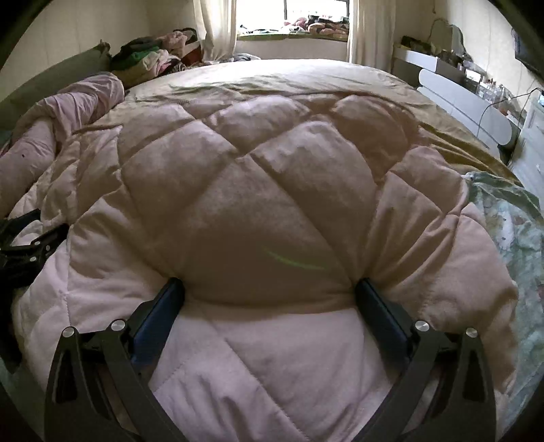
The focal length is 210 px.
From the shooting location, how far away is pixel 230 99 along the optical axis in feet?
1.287

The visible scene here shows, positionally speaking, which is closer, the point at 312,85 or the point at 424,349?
the point at 424,349

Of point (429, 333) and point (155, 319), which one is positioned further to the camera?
point (155, 319)

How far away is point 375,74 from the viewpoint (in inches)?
26.72

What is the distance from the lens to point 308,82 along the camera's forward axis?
19.18 inches

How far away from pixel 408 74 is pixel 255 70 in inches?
75.96

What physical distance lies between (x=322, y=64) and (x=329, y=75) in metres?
0.333

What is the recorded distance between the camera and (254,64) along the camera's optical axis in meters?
0.844

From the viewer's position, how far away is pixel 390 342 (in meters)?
0.065

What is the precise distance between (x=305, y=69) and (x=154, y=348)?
903 millimetres

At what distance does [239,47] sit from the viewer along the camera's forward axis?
1.651m

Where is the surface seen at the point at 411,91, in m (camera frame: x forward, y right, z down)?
(0.515, 0.516, -0.482)

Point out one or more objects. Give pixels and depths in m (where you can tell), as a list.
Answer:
- bright window (316, 13)
- tan bedspread (306, 78): 0.525 m
- pale green printed sheet (510, 231)

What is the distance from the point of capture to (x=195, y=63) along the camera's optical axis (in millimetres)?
1425

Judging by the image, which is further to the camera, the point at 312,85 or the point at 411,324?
the point at 312,85

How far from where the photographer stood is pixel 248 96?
0.394m

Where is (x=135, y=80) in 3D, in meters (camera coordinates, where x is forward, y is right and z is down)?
(1.071, -1.047, -1.110)

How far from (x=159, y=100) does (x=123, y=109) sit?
0.759 ft
